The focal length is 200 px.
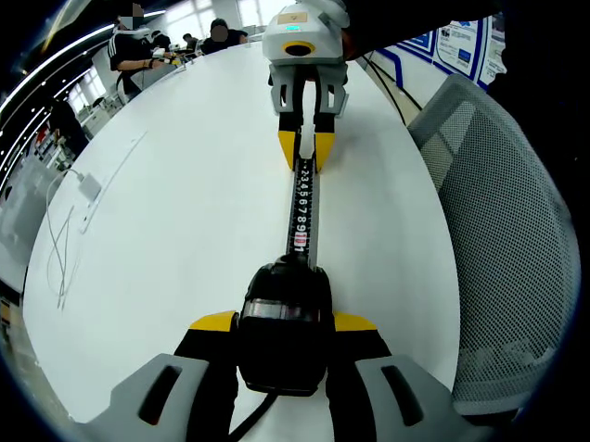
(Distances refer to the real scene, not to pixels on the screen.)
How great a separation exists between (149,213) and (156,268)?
8.8 cm

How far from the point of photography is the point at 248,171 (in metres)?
0.240

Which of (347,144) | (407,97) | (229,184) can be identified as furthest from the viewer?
(407,97)

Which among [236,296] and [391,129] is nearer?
[236,296]

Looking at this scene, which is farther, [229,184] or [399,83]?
[399,83]

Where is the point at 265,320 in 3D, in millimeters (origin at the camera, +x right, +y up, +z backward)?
(-13, -44, -78)

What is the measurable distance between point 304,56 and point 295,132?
3.51 inches

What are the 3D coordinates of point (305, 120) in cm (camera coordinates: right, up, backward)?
(1.8, 16.6, -29.6)

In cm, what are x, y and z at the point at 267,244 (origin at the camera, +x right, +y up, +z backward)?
(-2.6, -2.2, -18.7)

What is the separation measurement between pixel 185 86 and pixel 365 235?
2.555 feet

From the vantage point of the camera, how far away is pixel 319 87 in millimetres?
182

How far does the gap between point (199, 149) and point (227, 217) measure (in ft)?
0.508

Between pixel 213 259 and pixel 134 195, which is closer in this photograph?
pixel 213 259

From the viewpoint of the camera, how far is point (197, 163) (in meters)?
0.259

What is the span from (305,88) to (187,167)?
315 mm

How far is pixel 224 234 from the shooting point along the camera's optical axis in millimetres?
195

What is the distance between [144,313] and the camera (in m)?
0.148

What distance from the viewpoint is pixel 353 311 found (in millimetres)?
151

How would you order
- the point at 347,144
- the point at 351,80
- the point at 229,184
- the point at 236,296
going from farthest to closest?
the point at 351,80
the point at 347,144
the point at 229,184
the point at 236,296

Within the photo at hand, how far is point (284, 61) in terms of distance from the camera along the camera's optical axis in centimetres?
16.1

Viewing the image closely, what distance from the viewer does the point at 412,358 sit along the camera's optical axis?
0.121 meters

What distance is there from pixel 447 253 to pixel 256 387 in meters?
0.219

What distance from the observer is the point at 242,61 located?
2.040 feet
